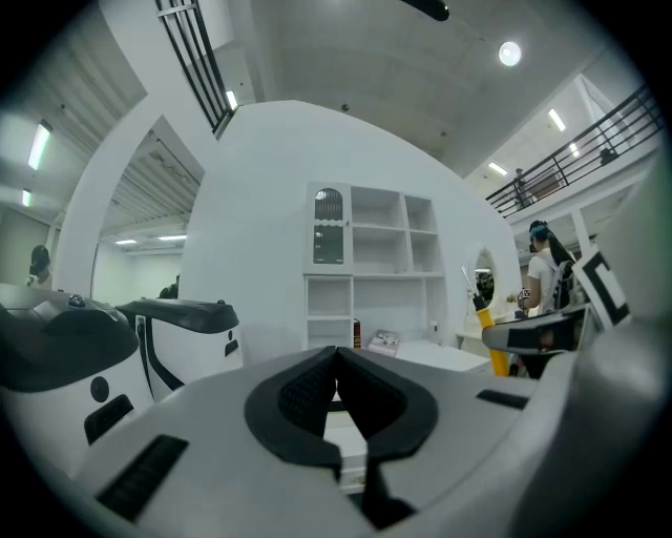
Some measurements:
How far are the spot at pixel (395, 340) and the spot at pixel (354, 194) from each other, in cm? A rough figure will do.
112
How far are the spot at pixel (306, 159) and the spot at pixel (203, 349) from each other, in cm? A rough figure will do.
171
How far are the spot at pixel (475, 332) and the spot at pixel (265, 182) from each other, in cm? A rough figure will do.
242
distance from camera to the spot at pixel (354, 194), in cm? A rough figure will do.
117
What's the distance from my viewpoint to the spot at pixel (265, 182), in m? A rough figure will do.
1.31
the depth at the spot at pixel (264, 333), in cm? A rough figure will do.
110
